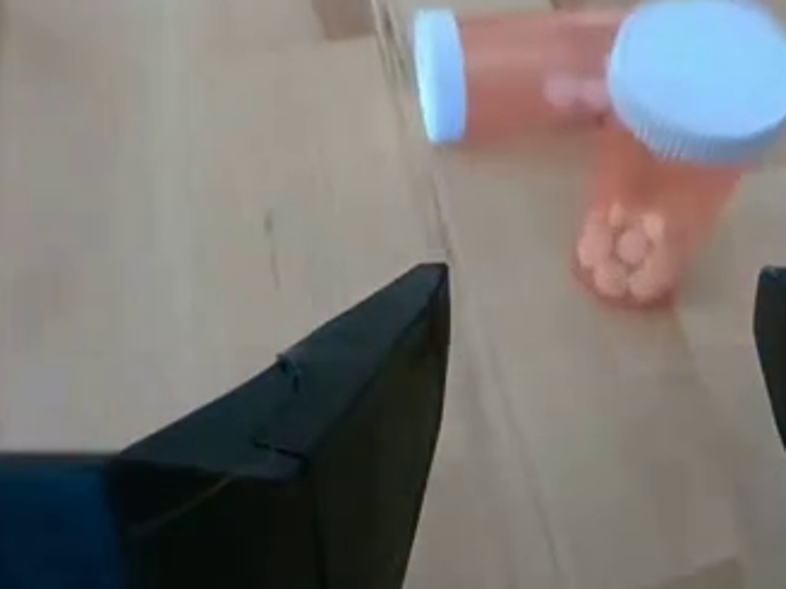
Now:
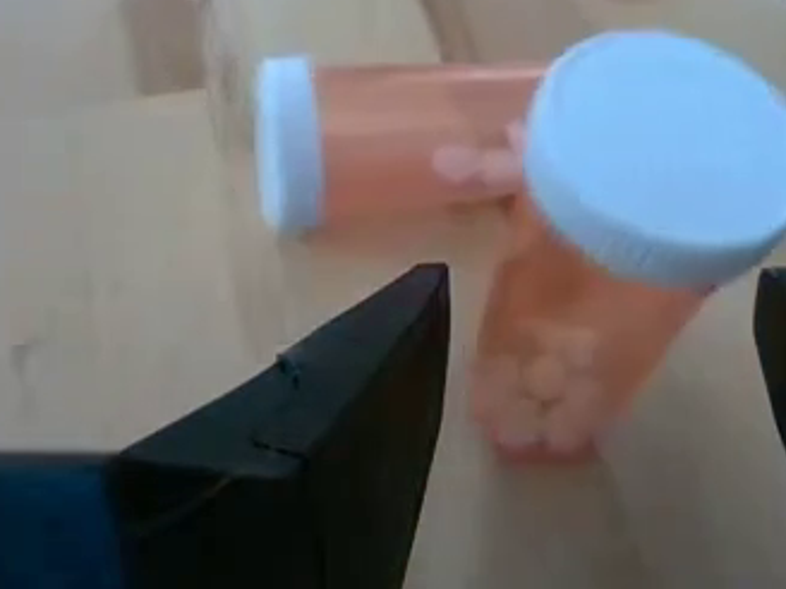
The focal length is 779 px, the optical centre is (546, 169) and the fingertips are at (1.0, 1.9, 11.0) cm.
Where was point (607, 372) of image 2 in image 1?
[674, 239]
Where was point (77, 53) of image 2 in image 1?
[277, 9]
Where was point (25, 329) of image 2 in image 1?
[264, 212]
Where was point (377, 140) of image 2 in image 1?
[505, 73]
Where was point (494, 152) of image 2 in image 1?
[589, 81]
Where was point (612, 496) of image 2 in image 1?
[681, 336]
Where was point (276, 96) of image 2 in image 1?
[433, 43]
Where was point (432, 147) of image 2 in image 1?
[544, 79]
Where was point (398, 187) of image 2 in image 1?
[522, 110]
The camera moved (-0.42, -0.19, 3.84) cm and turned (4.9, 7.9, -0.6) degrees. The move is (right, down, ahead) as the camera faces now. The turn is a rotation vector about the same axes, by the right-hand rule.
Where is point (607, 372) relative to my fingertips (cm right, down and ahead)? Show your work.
Same point in image 1: (674, 239)
Lens distortion: small
Corrected for the turn = (674, 239) rotated by (-4.9, -7.9, 0.6) degrees = (565, 306)
Parallax in y = 306 - 372 = -66 px
Pixels from centre = 306 - 169 = 137 px
Depth = (focal length * move down - pixels from centre * move ahead) / parallax = (779 * (-0.19) - 137 * 3.84) / (-66) = (-148.01 - 526.08) / (-66) = -674.09 / (-66) = 10.2 cm
Right of the camera = (x - centre x) * depth / focal length = (607 - 546) * 10.2 / 779 = 0.8 cm
Down from the camera = (y - centre y) * depth / focal length = (372 - 169) * 10.2 / 779 = 2.7 cm
Offset = (right, down, depth) - fingertips = (0.8, 2.7, 10.2) - (1.0, 1.9, 11.0) = (-0.2, 0.8, -0.8) cm
Would closing now pinch that exact spot? yes
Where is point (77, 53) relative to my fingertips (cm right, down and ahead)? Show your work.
Same point in image 1: (277, 9)
Lens distortion: small
Corrected for the turn = (277, 9) rotated by (-4.9, -7.9, 0.6) degrees = (156, 67)
Parallax in x = 156 - 77 = 79 px
Pixels from centre = 156 - 546 = -390 px
Depth = (focal length * move right - pixels from centre * move ahead) / parallax = (779 * (-0.42) - (-390) * 3.84) / 79 = (-327.18 - (-1497.6)) / 79 = 1170.42 / 79 = 14.8 cm
Right of the camera = (x - centre x) * depth / focal length = (77 - 546) * 14.8 / 779 = -8.9 cm
Down from the camera = (y - centre y) * depth / focal length = (53 - 169) * 14.8 / 779 = -2.2 cm
Offset = (right, down, depth) - fingertips = (-8.9, -2.2, 14.8) - (1.0, 1.9, 11.0) = (-9.9, -4.1, 3.8) cm
Would closing now pinch that exact spot? no
